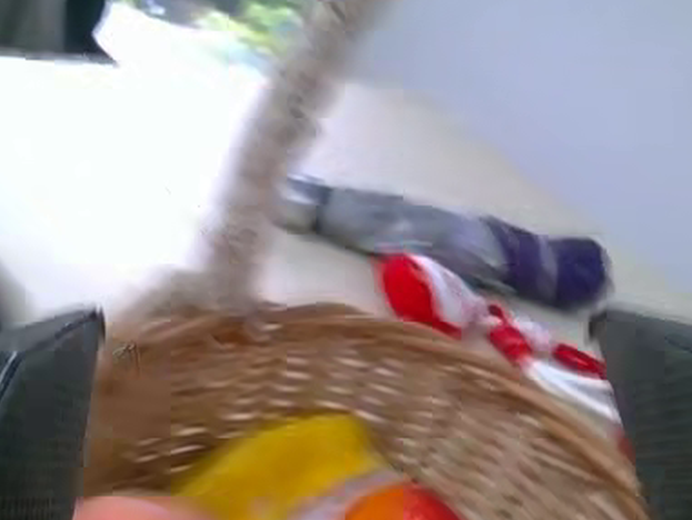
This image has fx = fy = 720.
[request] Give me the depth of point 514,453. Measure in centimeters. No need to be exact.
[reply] It's 25 centimeters away.
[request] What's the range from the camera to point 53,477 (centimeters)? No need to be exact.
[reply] About 8 centimeters from the camera.
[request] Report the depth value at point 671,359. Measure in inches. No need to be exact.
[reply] Close to 3 inches.
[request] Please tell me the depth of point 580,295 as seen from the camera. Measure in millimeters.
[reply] Around 522 millimeters.
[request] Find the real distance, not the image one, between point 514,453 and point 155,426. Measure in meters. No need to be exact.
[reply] About 0.12 meters.
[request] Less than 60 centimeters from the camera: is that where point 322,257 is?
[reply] Yes.
